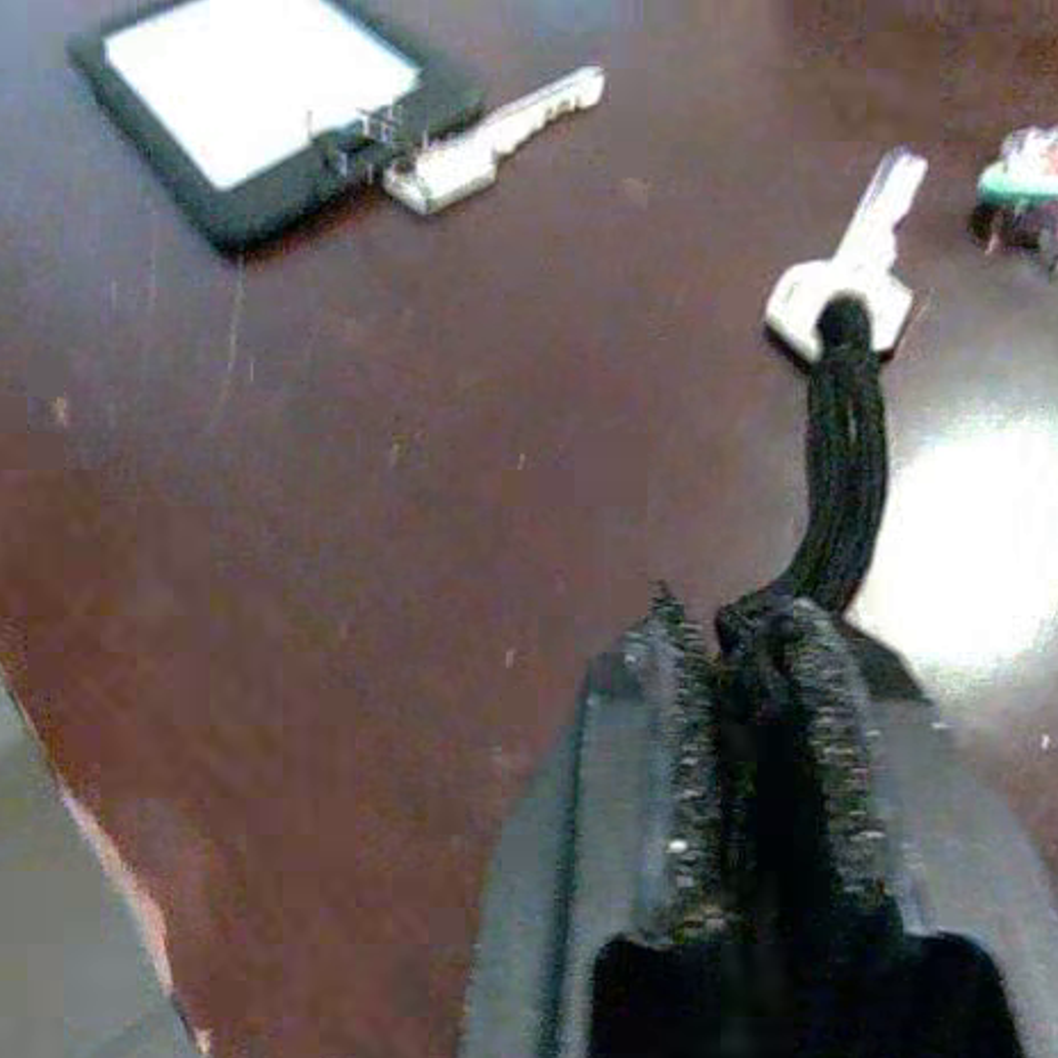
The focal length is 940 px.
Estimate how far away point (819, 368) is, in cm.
13.6
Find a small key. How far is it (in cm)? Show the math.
Pixel: (452, 167)
Edge pixels: (395, 197), (603, 93)
Size in the image = √((603 - 395)² + (197 - 93)²) = 233 px
True size ≈ 4.8 cm
Distance from the camera = focal length × true size / size in the image = 940 × 4.8 / 233 = 19.4 cm
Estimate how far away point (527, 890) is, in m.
0.069
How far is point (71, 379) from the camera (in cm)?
16.6
